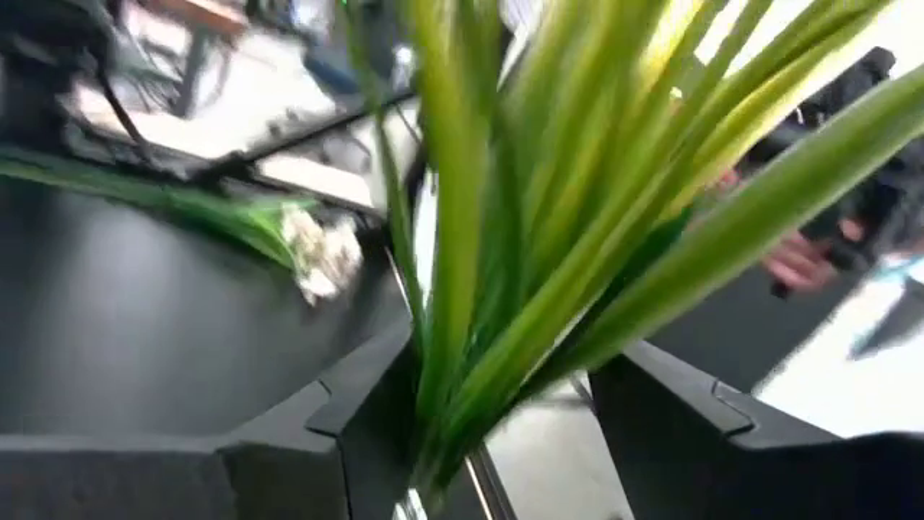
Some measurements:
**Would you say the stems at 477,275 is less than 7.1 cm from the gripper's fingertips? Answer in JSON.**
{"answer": true}

